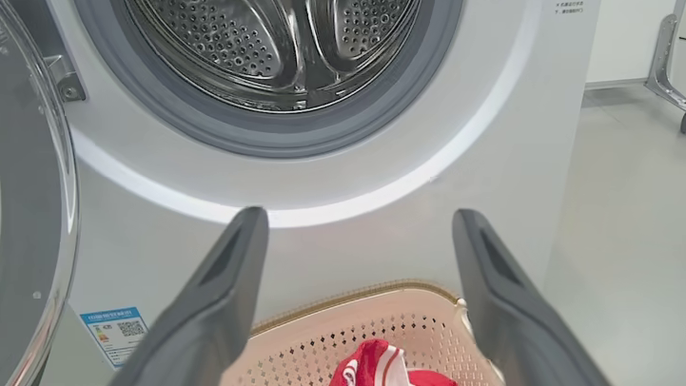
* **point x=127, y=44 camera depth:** 0.39 m
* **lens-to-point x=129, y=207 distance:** 0.46 m
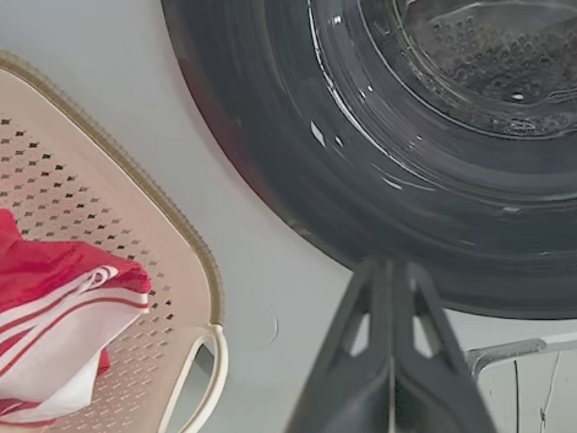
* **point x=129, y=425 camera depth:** 0.44 m
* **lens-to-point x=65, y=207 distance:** 0.50 m
